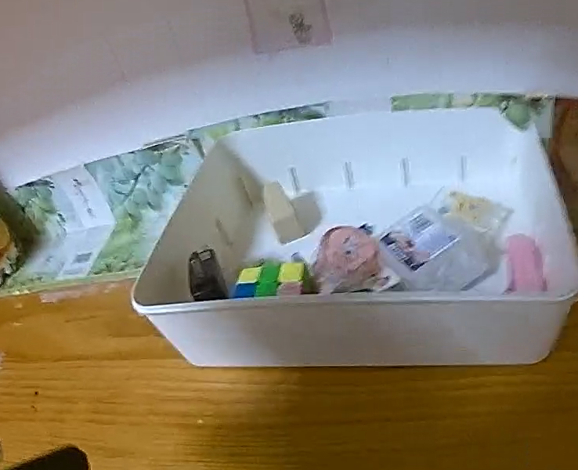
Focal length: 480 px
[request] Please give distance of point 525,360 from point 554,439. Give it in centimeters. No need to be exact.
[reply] 6 cm.
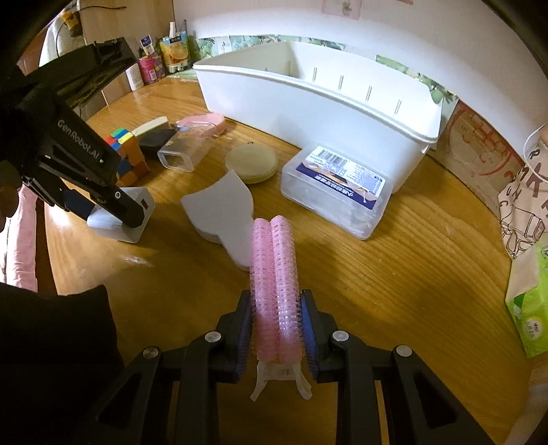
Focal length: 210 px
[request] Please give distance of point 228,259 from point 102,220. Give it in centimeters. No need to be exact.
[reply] 12 cm.
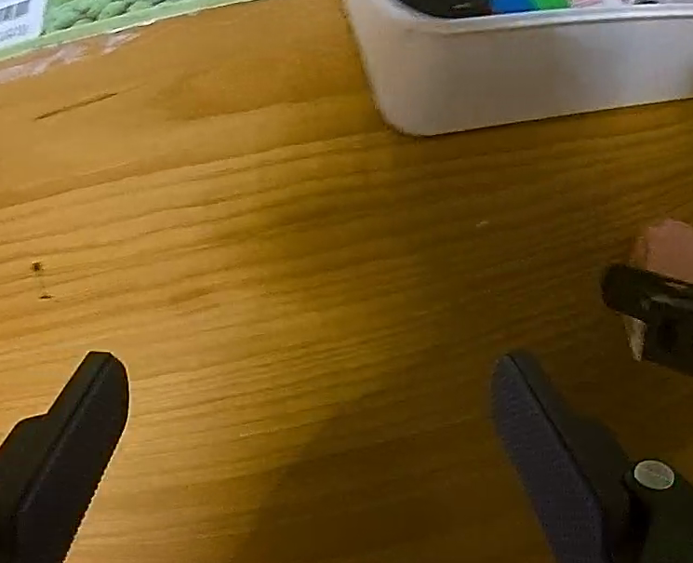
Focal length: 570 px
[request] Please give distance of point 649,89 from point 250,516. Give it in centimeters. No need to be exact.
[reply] 28 cm.
